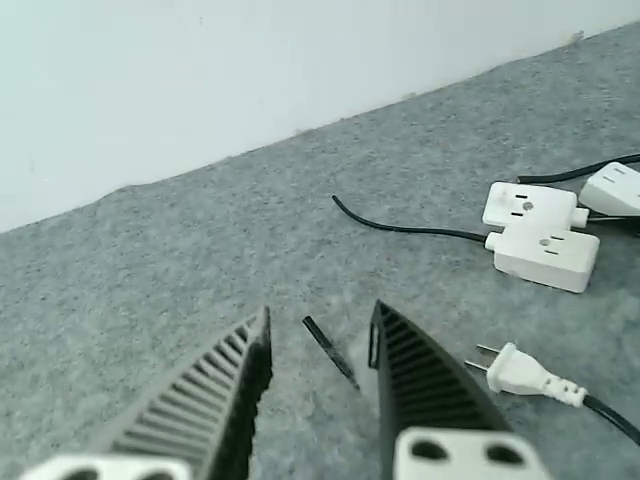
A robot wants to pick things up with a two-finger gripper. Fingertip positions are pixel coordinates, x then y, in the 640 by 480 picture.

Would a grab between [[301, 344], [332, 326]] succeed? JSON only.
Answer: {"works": true}

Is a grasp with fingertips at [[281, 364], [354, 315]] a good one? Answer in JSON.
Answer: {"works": true}

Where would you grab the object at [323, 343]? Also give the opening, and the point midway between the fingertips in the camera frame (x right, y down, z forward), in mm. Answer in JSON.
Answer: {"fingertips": [[285, 373], [361, 319]], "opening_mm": 52, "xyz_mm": [4, 58, 251]}

